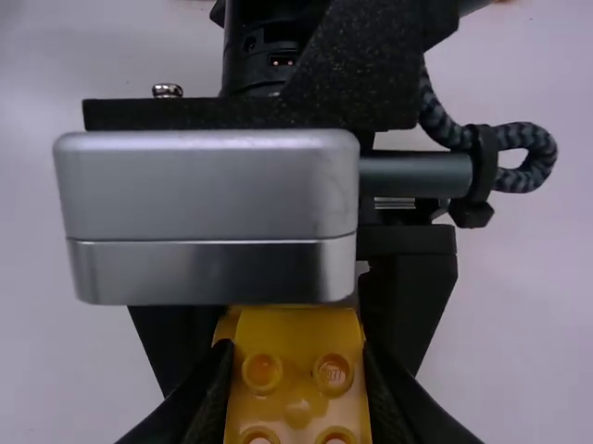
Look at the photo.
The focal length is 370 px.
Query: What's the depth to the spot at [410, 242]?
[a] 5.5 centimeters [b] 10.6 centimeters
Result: [b]
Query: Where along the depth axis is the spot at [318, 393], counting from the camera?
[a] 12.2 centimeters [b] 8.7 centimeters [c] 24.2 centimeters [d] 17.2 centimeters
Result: [b]
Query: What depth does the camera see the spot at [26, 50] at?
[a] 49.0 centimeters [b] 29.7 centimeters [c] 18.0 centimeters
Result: [b]
